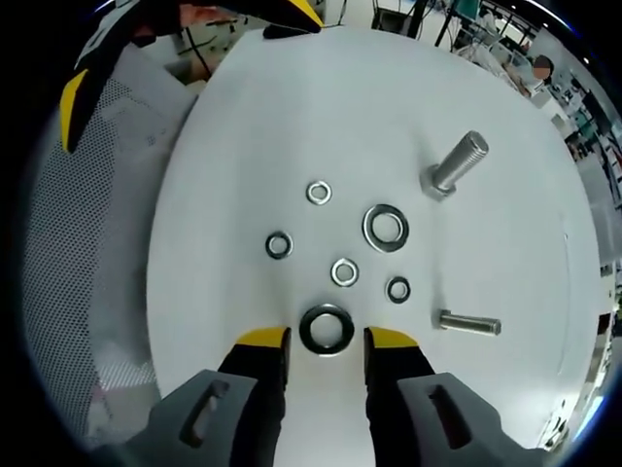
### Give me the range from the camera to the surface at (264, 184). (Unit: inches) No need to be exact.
6 in

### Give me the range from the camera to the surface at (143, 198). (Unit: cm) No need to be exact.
14 cm

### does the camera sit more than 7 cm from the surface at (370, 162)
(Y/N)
Y

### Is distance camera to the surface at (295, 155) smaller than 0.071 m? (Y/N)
N

